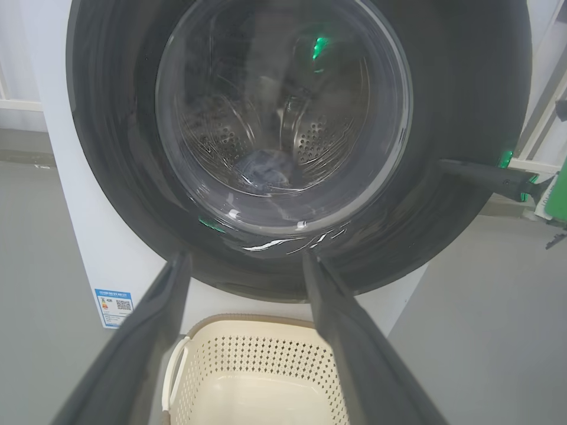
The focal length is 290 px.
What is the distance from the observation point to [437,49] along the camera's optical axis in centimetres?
30.0

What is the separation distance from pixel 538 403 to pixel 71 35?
3.105 ft

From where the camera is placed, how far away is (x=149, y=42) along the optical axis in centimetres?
28.6

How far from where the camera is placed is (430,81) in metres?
0.320

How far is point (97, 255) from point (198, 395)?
0.292 meters

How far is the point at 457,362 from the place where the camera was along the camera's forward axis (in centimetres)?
62.9

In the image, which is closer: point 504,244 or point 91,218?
point 91,218

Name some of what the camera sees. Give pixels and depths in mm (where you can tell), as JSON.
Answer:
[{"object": "door", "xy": [114, 147], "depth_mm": 321}, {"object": "clothes", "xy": [264, 169]}]

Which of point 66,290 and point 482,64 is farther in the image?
point 66,290

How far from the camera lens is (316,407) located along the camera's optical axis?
1.658 ft

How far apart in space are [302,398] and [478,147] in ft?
1.573

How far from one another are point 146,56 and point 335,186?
11.46 inches

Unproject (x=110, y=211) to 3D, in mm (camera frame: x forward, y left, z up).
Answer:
(393, 253, 1)

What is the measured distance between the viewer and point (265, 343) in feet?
1.674

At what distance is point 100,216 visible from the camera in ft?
1.302

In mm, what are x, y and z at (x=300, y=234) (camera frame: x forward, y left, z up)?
(421, -24, -33)

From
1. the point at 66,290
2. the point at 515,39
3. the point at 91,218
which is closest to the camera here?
the point at 515,39

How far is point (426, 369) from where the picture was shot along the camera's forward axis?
0.603m
